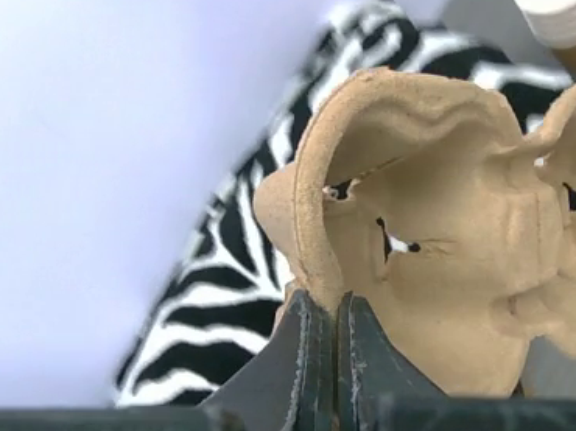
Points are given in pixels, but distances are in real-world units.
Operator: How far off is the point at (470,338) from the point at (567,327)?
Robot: 49 mm
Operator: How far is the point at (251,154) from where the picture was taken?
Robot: 734 mm
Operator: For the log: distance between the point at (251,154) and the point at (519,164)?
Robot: 554 mm
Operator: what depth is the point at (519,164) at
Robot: 196 mm
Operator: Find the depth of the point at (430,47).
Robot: 626 mm
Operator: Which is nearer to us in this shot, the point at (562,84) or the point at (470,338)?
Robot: the point at (470,338)
